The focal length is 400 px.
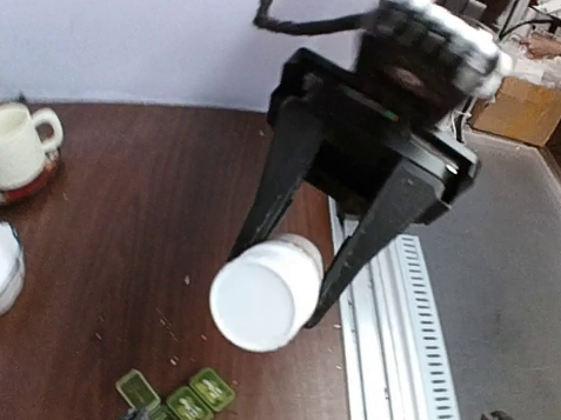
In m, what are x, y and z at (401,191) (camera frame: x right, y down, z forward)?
(0.048, -0.008, 0.153)

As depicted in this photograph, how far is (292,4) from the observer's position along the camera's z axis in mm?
624

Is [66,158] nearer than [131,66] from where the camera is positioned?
Yes

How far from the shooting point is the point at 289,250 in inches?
5.32

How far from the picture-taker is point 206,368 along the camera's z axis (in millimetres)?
365

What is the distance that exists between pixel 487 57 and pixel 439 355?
42.3cm

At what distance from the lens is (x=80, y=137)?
610 millimetres

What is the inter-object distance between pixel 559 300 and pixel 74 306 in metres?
0.682

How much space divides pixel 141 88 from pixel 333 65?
2.220 feet

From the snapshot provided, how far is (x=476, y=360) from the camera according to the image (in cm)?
42.3

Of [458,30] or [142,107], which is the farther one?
[142,107]

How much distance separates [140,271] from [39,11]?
1.848 ft

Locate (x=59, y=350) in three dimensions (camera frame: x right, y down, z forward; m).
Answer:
(-0.247, 0.149, 0.373)

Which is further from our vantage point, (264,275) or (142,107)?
(142,107)

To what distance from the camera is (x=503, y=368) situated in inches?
16.41

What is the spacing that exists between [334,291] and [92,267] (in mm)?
393

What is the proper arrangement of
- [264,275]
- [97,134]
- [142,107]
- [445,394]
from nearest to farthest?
1. [264,275]
2. [445,394]
3. [97,134]
4. [142,107]

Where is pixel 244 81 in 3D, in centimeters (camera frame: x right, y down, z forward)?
(-7.2, -24.8, 74.1)

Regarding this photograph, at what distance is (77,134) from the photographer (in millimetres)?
613

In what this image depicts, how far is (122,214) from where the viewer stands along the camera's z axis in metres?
0.512

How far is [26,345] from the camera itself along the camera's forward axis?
0.367m

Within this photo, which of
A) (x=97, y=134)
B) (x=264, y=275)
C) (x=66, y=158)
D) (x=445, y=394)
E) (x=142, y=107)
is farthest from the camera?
(x=142, y=107)

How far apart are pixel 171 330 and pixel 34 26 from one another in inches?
25.67
